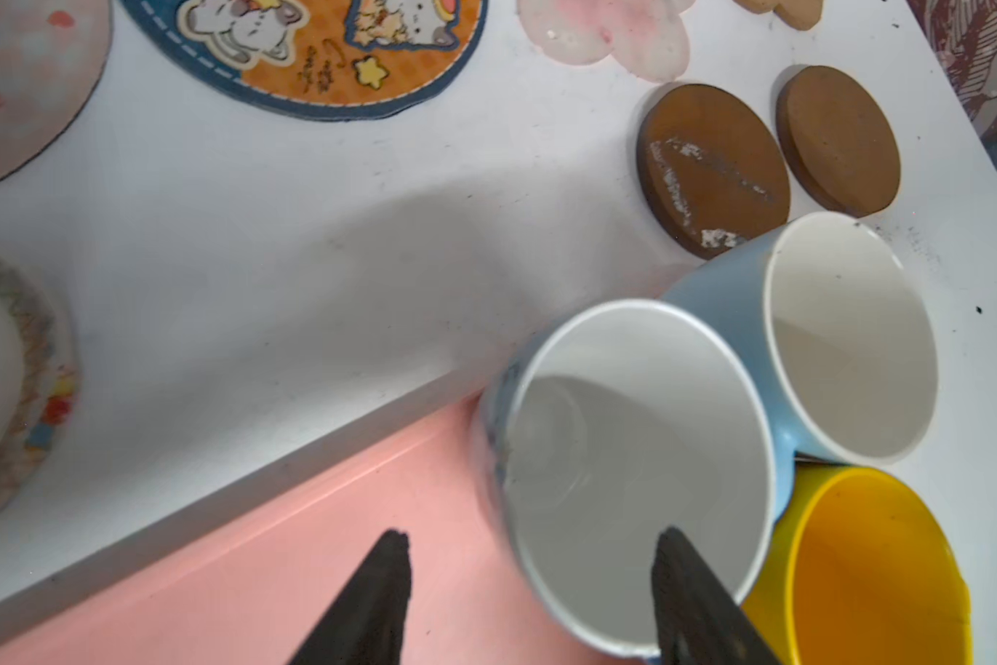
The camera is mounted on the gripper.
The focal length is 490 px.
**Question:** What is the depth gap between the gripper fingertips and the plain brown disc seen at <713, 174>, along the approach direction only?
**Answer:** 22.8 cm

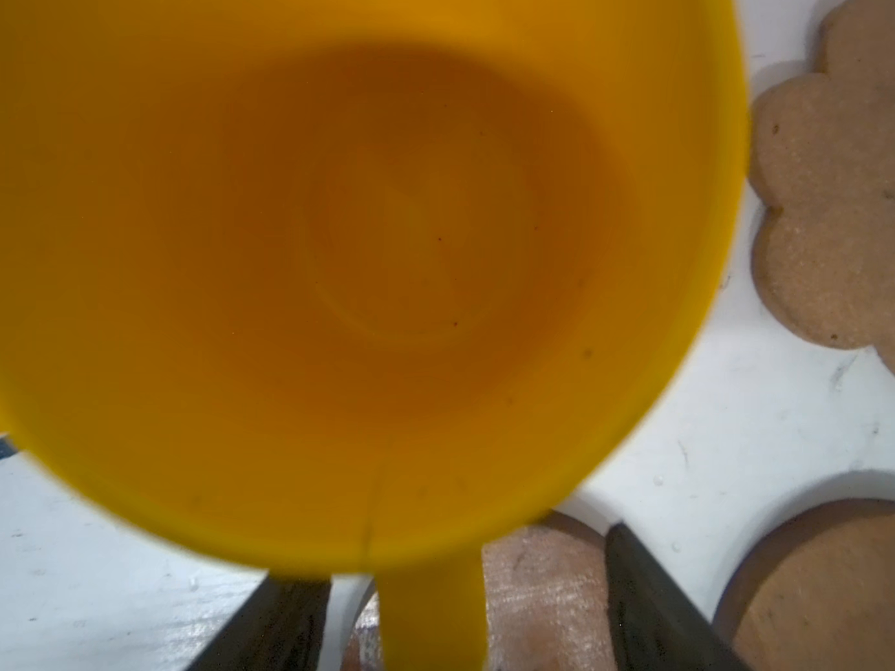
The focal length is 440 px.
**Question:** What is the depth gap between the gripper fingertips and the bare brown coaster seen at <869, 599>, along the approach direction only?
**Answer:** 2.6 cm

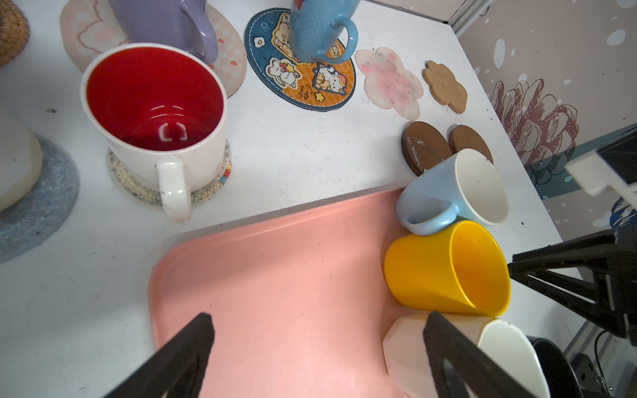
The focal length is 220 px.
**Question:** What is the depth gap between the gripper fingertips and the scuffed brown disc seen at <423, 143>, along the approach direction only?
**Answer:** 31.4 cm

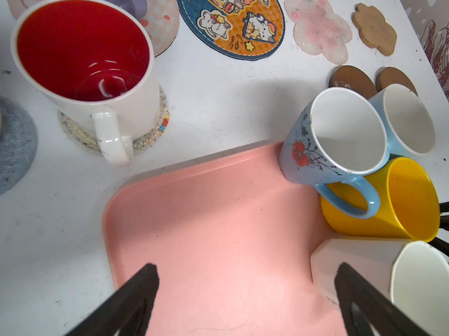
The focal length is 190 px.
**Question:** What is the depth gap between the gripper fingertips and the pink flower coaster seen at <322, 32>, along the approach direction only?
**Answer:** 36.7 cm

